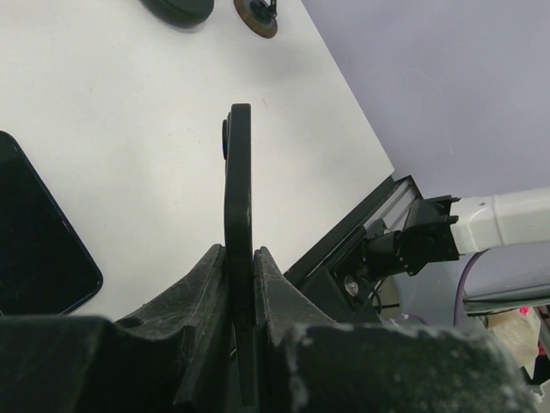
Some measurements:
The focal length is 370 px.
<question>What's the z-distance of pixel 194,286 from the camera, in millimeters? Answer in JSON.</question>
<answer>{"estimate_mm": 98}</answer>
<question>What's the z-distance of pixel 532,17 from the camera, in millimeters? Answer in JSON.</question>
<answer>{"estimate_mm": 638}</answer>
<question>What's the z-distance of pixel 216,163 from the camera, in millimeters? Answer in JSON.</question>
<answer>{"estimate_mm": 448}</answer>
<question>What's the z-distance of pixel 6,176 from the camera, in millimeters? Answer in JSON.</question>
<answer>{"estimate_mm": 272}</answer>
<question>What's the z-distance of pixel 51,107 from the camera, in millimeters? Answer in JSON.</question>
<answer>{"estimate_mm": 326}</answer>
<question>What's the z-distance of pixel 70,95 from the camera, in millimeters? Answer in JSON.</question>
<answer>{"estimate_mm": 342}</answer>
